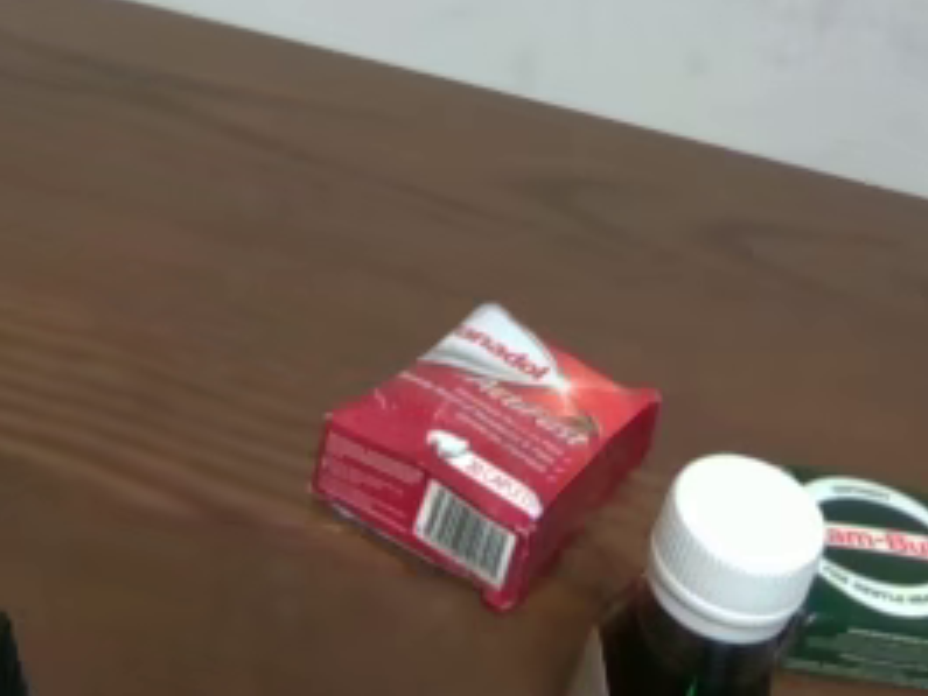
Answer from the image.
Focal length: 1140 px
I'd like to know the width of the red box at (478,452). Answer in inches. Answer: The red box at (478,452): about 2.8 in.
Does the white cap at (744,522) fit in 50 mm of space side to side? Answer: Yep.
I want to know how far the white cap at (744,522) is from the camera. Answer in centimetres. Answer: The white cap at (744,522) sits about 20.4 cm away.
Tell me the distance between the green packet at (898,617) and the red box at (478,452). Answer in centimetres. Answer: Just about 12.5 cm.
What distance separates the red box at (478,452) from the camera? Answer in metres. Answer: It's 0.318 m away.
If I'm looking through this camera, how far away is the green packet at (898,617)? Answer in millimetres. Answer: It's 315 mm away.
